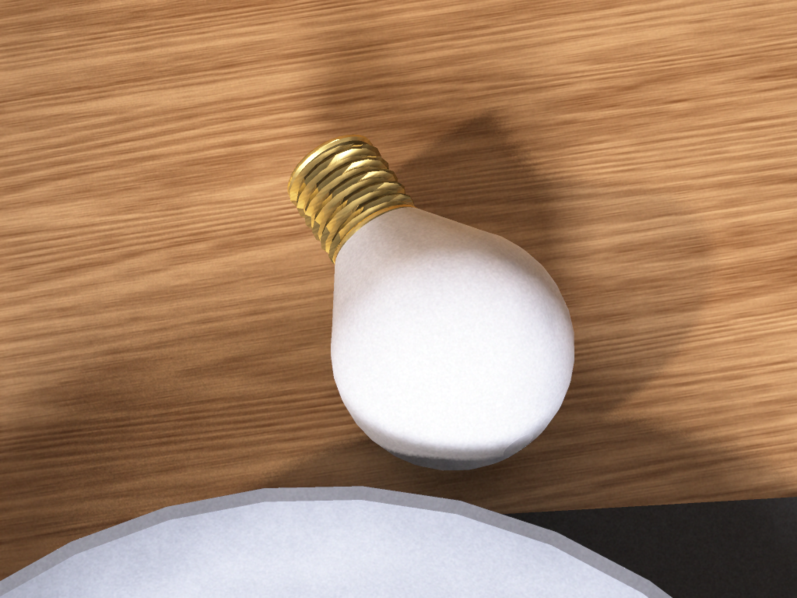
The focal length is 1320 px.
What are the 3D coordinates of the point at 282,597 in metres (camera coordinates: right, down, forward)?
(-0.026, 0.066, 0.294)

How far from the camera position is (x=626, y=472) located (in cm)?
32.6

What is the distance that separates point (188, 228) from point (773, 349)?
159 millimetres

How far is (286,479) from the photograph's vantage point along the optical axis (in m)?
0.330

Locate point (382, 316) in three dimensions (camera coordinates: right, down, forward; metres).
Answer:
(-0.004, 0.004, 0.290)

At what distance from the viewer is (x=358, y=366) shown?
29.4 cm

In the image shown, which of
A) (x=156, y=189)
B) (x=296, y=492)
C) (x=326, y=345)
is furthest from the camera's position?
(x=156, y=189)

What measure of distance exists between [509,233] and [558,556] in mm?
111

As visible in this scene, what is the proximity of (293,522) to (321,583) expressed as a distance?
0.062 feet

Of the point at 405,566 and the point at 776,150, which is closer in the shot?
the point at 405,566

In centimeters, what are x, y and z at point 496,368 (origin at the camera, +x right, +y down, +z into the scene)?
(2.1, 1.5, 28.5)

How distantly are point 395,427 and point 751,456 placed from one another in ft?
0.310

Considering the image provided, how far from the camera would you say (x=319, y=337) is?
0.347 m

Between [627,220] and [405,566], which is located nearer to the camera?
[405,566]

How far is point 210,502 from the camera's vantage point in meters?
0.279

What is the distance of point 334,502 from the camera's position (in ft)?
0.912

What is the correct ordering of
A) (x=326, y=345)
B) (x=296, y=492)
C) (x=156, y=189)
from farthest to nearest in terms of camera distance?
(x=156, y=189) > (x=326, y=345) > (x=296, y=492)

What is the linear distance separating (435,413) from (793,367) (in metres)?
0.105

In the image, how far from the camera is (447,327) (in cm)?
28.4

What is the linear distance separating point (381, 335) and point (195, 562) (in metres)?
0.063

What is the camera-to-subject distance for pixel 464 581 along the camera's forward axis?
284 mm

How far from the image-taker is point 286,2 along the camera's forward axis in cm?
39.7
